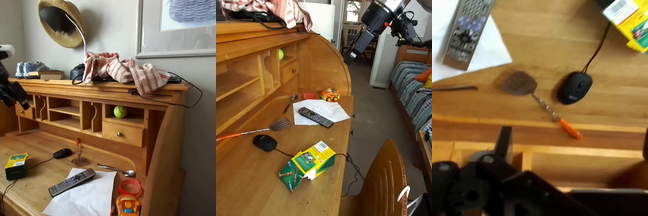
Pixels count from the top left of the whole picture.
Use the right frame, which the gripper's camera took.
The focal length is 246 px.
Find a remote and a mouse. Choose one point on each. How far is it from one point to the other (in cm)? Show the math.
Remote: pixel (465, 37), depth: about 43.2 cm
Mouse: pixel (575, 87), depth: about 54.7 cm
Gap in the image plane: about 22.8 cm
Depth gap = 54.7 - 43.2 = 11.5 cm
Straight-line distance = sqrt(gap in the image plane^2 + depth gap^2) = sqrt(22.8^2 + 11.5^2) = 25.5 cm
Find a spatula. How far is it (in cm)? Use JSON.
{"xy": [546, 106], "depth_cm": 62.0}
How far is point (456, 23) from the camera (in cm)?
41.3
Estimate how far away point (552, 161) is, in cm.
54.4
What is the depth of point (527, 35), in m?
0.454
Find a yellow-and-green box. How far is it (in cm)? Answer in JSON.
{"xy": [644, 20], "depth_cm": 39.2}
